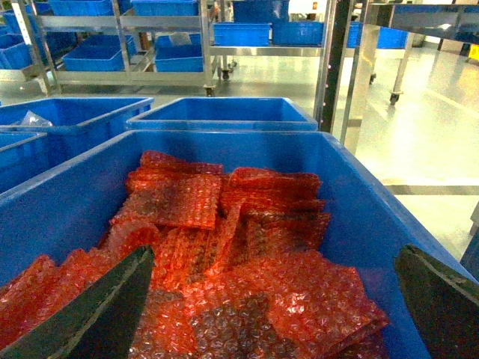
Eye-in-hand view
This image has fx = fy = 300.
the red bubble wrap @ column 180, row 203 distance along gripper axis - 0.259 m
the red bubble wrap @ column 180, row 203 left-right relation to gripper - Left
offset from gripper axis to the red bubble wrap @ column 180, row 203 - Left by 0.098 m / down by 0.153 m
